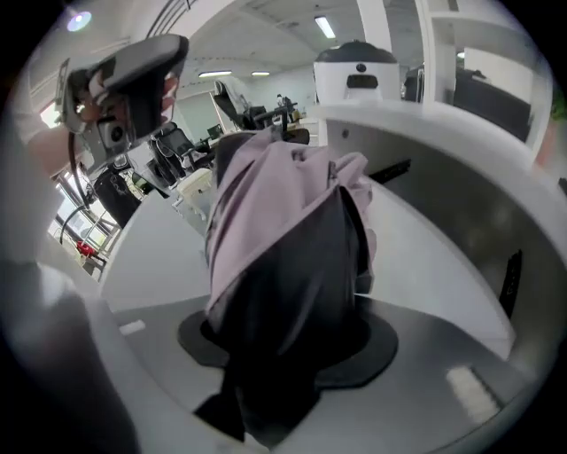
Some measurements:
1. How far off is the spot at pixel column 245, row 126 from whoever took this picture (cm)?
Estimated at 103.2 cm.
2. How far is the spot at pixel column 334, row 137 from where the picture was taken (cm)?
It's 18.5 cm away.
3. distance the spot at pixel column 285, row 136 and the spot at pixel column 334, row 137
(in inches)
Approximately 46.6 in.
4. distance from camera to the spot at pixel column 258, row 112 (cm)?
Roughly 91.5 cm.
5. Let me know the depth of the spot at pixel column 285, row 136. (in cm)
Estimated at 113.7 cm.
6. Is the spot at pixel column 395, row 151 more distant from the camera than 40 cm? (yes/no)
no
